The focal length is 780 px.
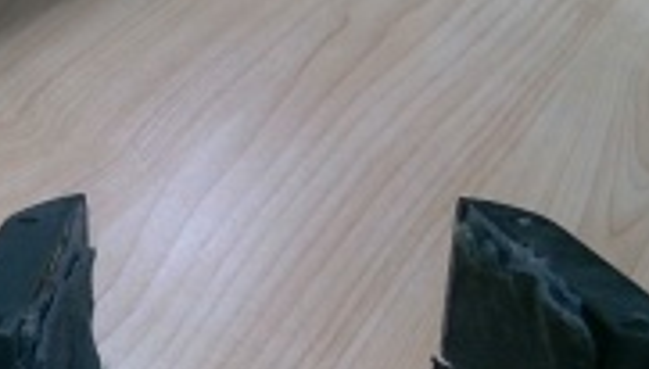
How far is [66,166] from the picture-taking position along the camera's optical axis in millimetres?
229

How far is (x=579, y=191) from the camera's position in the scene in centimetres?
30.8

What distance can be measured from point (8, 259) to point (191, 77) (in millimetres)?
195

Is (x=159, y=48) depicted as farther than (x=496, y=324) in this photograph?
Yes

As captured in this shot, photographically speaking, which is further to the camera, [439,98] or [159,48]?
[439,98]

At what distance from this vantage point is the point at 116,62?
0.263m

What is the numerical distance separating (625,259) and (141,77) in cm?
18.1

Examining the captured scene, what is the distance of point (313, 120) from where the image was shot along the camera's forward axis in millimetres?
281

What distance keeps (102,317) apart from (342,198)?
9.3 centimetres

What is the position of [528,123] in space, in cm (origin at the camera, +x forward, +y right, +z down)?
(32.4, 7.7, -2.3)

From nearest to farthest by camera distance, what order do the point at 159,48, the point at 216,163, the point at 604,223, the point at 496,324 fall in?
the point at 496,324, the point at 216,163, the point at 159,48, the point at 604,223

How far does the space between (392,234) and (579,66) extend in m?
0.148

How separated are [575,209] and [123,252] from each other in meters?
0.170

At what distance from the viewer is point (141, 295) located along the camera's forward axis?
21.1cm

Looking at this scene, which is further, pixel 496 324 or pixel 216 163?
pixel 216 163

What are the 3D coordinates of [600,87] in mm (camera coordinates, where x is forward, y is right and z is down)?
(356, 114, -40)

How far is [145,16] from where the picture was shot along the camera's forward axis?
0.283m

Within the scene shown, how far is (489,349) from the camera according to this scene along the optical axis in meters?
0.097

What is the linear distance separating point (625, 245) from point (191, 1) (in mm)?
182

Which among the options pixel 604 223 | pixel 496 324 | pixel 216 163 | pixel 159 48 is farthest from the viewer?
pixel 604 223

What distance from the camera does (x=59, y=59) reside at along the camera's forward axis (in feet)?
0.837

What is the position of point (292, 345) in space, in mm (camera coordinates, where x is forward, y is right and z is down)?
(220, -10, 46)

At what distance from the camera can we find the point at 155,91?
0.860 ft
